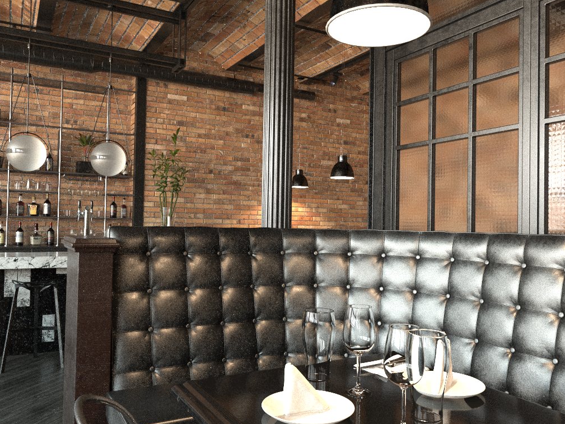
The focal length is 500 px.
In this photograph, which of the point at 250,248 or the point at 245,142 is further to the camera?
the point at 245,142

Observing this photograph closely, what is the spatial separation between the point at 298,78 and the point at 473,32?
4.76m

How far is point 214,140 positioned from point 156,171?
1074 mm

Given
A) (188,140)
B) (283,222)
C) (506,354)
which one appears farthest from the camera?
(188,140)

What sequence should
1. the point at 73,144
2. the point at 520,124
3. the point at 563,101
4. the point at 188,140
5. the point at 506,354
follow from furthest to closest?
the point at 188,140 → the point at 73,144 → the point at 520,124 → the point at 563,101 → the point at 506,354

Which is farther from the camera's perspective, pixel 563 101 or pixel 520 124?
pixel 520 124

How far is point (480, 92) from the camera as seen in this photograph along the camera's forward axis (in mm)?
2832

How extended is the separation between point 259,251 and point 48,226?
4932mm

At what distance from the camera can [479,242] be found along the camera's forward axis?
2.26 metres

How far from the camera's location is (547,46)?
97.8 inches

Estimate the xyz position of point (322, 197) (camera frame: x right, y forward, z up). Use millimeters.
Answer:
(662, 8158, 230)

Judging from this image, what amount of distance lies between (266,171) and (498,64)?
1.48 m

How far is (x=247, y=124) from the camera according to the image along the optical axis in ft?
24.7

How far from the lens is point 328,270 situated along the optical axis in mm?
2636

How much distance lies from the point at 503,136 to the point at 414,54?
919mm

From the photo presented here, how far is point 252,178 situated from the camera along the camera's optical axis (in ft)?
24.7

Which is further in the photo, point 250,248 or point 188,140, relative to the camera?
point 188,140

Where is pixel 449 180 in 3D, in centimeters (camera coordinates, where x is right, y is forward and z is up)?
(101, 301, 19)

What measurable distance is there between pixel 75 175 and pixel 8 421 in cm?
424

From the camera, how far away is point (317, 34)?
6.44 metres

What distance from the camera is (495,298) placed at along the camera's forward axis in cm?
213

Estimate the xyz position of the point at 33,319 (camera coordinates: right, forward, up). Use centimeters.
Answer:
(-227, 453, -98)

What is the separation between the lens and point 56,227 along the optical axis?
6584 mm
